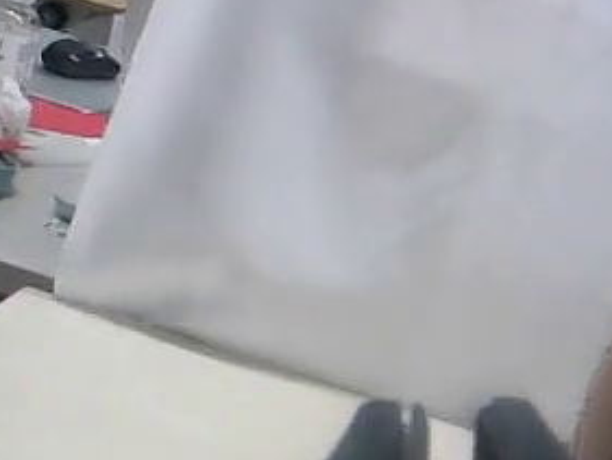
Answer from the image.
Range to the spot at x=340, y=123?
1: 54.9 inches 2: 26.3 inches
2: 26.3 inches
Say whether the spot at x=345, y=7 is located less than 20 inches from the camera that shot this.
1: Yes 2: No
2: No
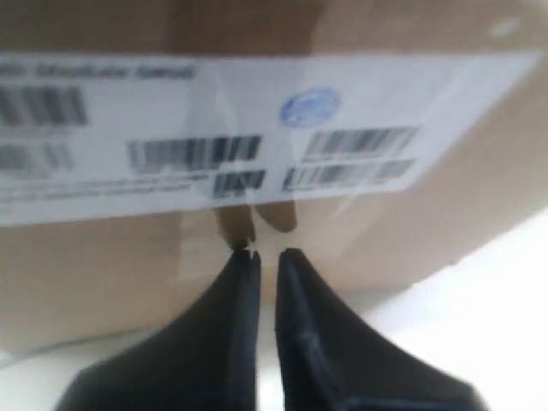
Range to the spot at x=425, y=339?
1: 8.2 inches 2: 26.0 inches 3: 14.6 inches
1: 8.2 inches
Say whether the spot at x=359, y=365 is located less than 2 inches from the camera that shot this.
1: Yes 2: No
2: No
